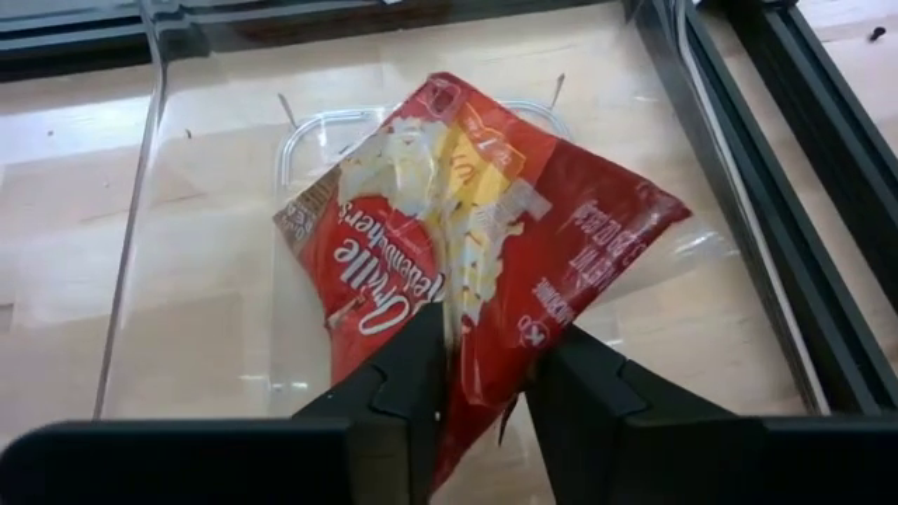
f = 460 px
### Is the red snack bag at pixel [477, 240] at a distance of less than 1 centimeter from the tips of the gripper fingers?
No.

